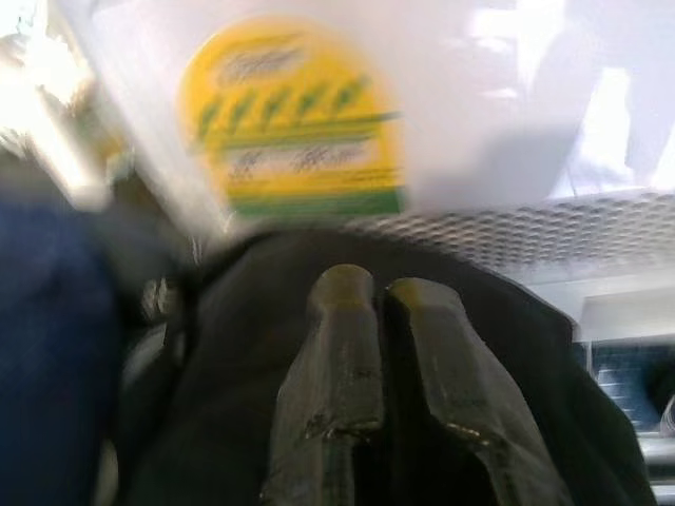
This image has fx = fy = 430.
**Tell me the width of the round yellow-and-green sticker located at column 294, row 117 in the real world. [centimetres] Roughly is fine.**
7 centimetres

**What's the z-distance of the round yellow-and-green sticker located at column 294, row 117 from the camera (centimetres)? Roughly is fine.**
14 centimetres

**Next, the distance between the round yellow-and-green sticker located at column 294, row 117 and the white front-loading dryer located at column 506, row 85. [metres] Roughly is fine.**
0.07 metres

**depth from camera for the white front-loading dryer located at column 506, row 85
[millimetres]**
126 millimetres

